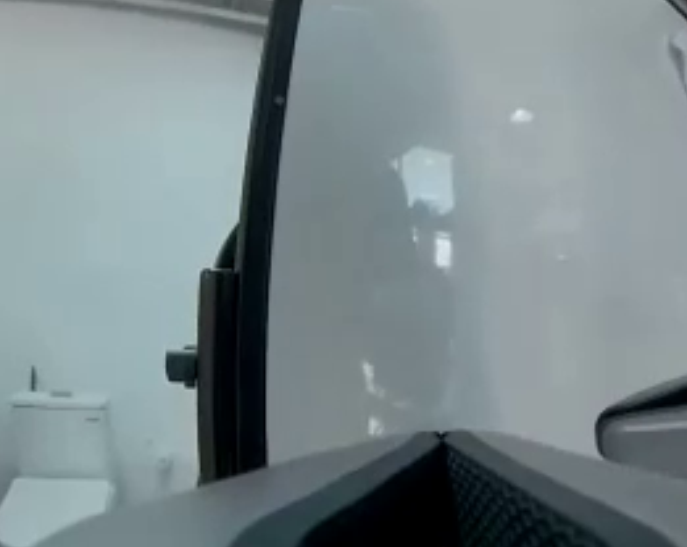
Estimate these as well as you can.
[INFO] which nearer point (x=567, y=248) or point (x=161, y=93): Point (x=567, y=248).
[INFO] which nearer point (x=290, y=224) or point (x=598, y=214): Point (x=290, y=224).
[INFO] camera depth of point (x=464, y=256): 12.2 inches.
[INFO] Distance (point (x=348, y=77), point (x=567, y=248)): 10.5 inches.
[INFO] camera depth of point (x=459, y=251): 12.2 inches.
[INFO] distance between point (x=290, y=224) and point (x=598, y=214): 13.3 inches.
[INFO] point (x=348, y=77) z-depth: 11.0 inches.
